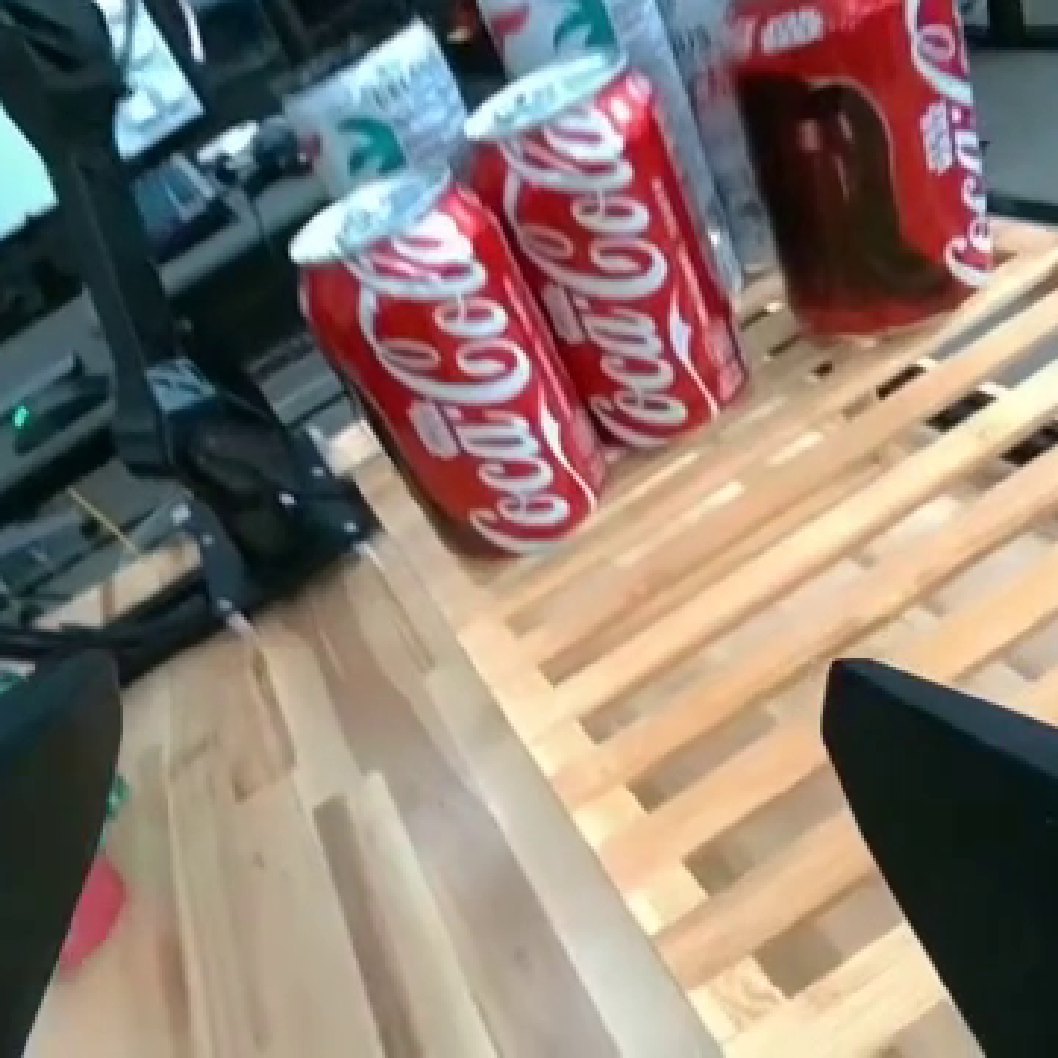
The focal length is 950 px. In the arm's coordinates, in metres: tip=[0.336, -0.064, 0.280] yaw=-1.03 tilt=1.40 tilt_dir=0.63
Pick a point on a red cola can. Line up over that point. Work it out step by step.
Red cola can: at (574, 160)
Where the gripper would land: below the picture
Error right in the picture ≈ 0.041 m
Error up in the picture ≈ 0.209 m
Picture right, in the arm's axes = (cos(yaw), sin(yaw)) = (cos(-1.03), sin(-1.03)) = (0.515, -0.857)
Picture up, in the arm's axes = (-sin(yaw), cos(yaw)) = (0.857, 0.515)
Move = error right × picture right + error up × picture up = 0.041 × (0.515, -0.857) + 0.209 × (0.857, 0.515) = (0.200, 0.072) m
New position = tip + move = (0.336, -0.064) + (0.200, 0.072) = (0.536, 0.008) m
Length of the move = √(0.200² + 0.072²) = 0.213 m
Lined up already (within 0.02 m)? 0.213 ≥ 0.02, so no
